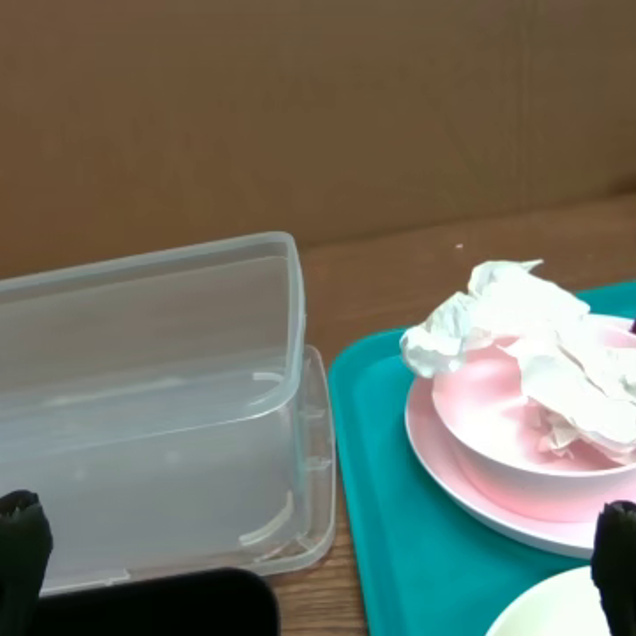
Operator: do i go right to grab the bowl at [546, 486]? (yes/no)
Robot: yes
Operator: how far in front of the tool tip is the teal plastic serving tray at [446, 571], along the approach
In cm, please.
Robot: About 11.3 centimetres along the axis.
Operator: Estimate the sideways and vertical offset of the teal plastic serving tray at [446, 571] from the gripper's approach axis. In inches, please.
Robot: Go 2.2 inches right and 5.7 inches down.
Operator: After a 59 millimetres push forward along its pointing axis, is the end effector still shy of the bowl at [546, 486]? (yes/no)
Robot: yes
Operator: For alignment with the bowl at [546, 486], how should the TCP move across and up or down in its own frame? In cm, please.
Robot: Shift 9.4 centimetres right and 9.6 centimetres down.
